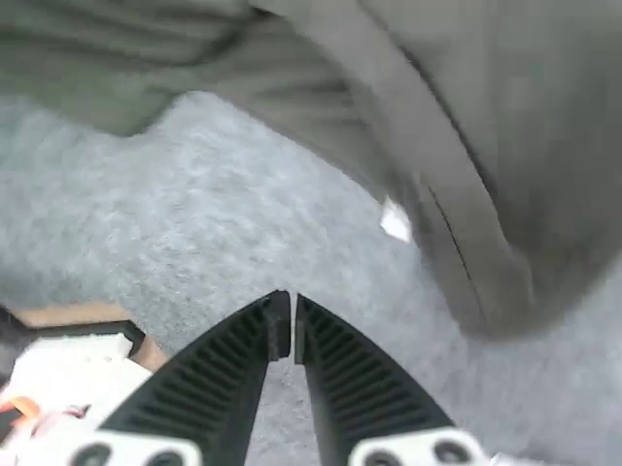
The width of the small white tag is 1.5 cm.
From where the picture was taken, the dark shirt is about 20.3 cm away.
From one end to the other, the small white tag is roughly 2.3 cm.
